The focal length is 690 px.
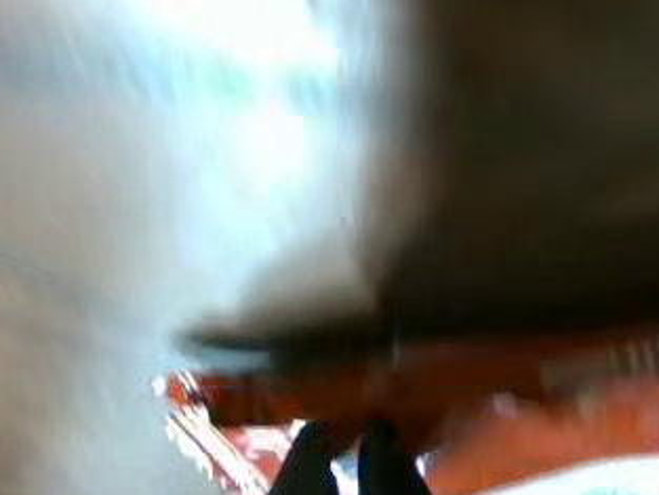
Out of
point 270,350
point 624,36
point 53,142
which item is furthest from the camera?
point 270,350

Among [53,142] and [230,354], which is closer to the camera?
[53,142]

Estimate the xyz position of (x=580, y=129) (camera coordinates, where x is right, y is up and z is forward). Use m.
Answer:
(0.028, 0.013, 0.076)

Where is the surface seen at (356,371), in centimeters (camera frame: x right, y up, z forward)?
(0.4, -2.0, 11.2)

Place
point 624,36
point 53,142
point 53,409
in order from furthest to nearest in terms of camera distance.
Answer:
point 53,409 > point 53,142 > point 624,36

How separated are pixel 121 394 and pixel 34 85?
7.7cm

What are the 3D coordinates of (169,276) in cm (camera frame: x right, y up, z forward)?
(-2.5, -0.5, 10.8)

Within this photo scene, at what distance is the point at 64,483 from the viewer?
0.186 metres

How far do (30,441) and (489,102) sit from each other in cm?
14.3

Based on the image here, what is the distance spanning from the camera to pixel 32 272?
11.3 centimetres

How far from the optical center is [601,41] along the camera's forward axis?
0.220ft

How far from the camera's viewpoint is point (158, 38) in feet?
0.245

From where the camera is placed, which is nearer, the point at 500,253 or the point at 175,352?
the point at 500,253

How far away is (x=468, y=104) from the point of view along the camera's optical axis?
75 millimetres

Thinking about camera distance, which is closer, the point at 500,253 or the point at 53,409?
the point at 500,253

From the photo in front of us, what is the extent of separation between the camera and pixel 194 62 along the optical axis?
7.6cm

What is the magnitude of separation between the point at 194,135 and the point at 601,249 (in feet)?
0.179

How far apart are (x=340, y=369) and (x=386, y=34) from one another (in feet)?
0.201

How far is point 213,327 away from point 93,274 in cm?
2.1

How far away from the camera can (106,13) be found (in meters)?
0.073

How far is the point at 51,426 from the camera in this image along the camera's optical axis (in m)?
0.158

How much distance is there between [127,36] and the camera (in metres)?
0.075
